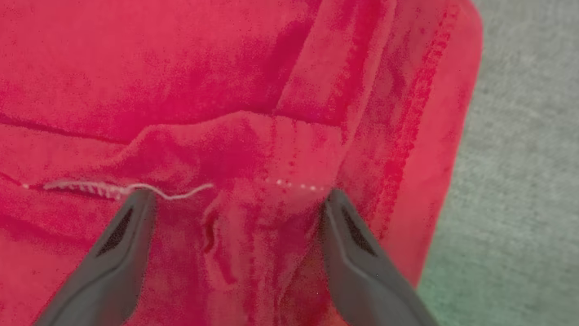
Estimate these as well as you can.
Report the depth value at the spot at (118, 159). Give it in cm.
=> 9.8 cm.
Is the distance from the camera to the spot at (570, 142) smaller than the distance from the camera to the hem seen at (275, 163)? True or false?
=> False.
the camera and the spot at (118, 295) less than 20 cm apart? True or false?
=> True.
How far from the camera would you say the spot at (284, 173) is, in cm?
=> 9.6 cm.
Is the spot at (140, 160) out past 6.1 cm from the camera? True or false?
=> True.
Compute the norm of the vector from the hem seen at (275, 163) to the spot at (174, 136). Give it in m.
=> 0.027 m.
